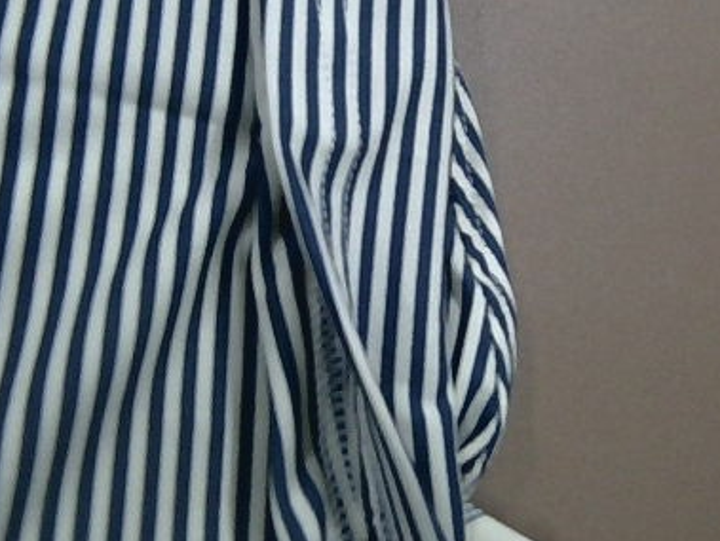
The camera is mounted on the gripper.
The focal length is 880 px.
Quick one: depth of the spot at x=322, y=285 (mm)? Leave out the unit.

181

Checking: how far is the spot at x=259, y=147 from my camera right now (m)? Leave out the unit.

0.191

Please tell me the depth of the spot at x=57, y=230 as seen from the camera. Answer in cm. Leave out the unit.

17.7

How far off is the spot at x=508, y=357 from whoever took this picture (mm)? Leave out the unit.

196

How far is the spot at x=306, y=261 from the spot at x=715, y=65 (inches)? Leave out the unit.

5.6

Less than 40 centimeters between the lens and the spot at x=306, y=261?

yes

